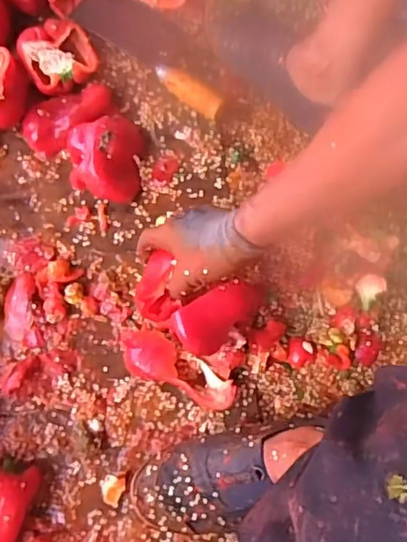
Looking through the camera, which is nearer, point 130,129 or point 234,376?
point 234,376

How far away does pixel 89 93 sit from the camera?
2.218 ft

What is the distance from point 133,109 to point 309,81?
222mm

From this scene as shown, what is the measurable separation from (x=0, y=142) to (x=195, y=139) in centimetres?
24.1

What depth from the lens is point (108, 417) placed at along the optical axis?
0.601 m

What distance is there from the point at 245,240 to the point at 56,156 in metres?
0.317

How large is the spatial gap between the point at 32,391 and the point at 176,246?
0.774 feet

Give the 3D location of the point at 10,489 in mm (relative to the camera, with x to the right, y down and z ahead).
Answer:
(-187, 212, 542)

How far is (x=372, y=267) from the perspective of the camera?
64.8cm

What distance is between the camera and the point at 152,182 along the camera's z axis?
0.667 m

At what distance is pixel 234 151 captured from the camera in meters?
0.682

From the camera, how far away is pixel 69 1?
0.727 metres

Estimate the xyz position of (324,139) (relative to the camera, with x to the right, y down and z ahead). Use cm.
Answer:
(8.6, -9.3, 39.1)

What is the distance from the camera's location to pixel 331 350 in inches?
24.17

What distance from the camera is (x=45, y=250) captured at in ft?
2.129

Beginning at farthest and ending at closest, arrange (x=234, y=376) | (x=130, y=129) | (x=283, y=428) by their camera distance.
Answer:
(x=130, y=129) → (x=234, y=376) → (x=283, y=428)

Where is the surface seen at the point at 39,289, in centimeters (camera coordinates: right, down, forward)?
(-18.5, 2.1, 63.0)

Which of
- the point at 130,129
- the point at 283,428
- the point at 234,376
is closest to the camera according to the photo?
the point at 283,428

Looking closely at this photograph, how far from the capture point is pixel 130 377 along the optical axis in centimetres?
61.2

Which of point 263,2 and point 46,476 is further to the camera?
point 263,2

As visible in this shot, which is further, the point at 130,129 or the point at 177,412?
the point at 130,129

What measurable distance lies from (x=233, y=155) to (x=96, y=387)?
0.317 meters

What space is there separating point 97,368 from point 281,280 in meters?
0.232
